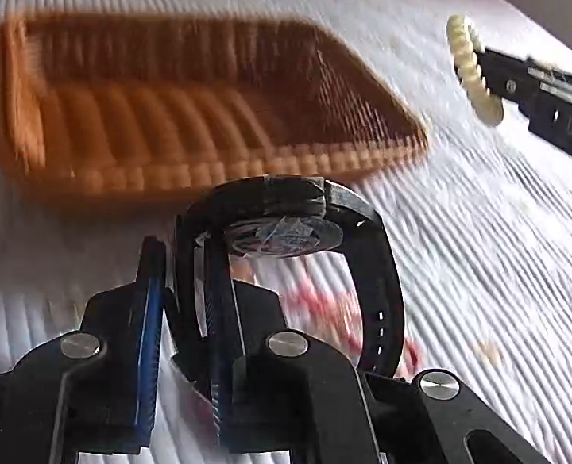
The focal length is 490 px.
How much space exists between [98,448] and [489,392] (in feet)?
0.926

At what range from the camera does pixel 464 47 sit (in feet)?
0.650

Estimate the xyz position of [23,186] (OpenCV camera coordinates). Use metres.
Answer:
(-0.122, -0.018, 0.205)

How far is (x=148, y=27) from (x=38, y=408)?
1.136ft

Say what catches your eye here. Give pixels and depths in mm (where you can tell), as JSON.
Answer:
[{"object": "orange wicker basket", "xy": [187, 174], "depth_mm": 241}, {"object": "coil band", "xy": [473, 74]}, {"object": "black wristwatch", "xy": [287, 233]}]

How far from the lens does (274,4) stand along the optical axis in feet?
2.027

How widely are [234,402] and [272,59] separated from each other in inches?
15.33

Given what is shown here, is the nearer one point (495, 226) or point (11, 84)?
point (11, 84)

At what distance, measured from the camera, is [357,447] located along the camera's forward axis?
0.210ft

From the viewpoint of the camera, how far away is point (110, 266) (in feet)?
0.859

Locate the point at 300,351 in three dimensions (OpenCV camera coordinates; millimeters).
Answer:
(3, 21, 84)

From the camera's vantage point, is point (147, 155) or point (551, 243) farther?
point (551, 243)

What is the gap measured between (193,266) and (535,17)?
2272 millimetres

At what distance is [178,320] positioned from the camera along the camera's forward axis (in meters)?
0.120

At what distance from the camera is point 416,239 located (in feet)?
1.220

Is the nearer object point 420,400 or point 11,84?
point 420,400

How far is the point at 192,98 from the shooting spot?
1.221 feet

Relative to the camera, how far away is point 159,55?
36.4cm
